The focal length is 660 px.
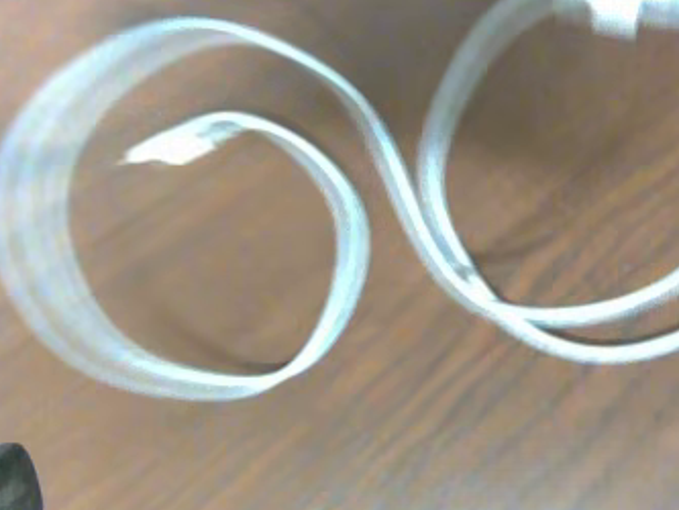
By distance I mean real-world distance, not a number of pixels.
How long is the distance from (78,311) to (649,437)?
0.197 metres

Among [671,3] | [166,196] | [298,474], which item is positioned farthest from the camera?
[166,196]

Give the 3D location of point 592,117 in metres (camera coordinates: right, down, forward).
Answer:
(0.076, -0.041, 0.197)

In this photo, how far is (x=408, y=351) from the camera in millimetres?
208

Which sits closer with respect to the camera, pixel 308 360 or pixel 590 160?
pixel 590 160

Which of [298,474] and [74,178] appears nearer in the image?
[298,474]

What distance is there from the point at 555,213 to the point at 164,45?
0.149 metres

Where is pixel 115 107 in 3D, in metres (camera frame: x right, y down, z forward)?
(-0.082, -0.054, 0.246)

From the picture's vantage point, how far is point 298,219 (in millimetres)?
222

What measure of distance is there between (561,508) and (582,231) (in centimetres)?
8.2

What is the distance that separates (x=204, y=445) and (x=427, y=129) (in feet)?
0.425

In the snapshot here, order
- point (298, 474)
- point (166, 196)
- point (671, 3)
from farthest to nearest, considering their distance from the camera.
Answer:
point (166, 196) → point (298, 474) → point (671, 3)

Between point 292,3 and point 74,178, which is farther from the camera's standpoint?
point 74,178

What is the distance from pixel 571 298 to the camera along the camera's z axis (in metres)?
0.195

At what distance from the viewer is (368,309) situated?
213 millimetres

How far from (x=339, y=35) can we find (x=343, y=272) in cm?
7.9

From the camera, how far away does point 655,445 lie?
18.6cm

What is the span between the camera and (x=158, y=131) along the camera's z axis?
24.0 centimetres

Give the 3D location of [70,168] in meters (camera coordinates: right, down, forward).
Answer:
(-0.101, -0.032, 0.250)

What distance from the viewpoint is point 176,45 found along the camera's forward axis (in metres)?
0.240

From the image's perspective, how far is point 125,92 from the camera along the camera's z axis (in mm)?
245

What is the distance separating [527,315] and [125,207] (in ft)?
0.478

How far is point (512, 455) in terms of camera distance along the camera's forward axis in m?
0.197
